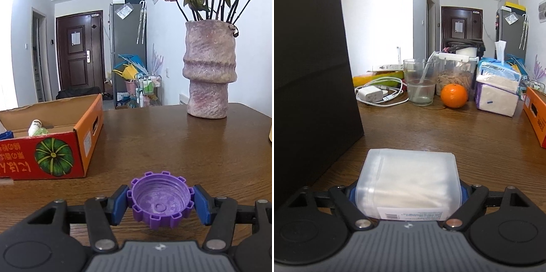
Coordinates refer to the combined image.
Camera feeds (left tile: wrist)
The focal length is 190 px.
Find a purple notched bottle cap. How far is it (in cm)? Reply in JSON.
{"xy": [161, 202], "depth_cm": 13.0}
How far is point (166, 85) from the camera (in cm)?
180.1
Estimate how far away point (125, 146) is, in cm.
32.8
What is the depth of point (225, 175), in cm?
24.8
